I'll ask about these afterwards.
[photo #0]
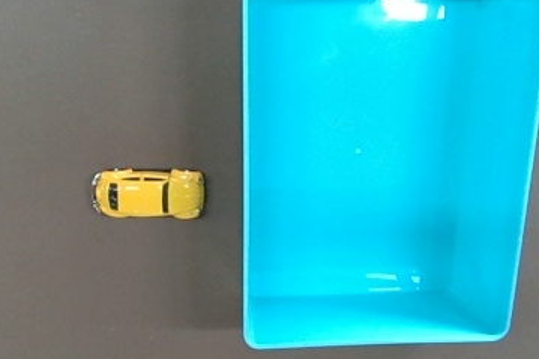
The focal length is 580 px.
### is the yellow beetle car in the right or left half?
Left.

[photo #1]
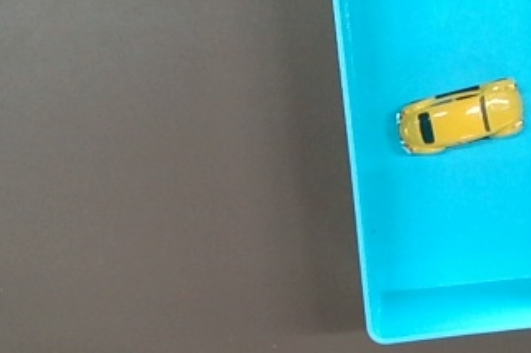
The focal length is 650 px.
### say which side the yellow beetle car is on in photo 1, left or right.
Right.

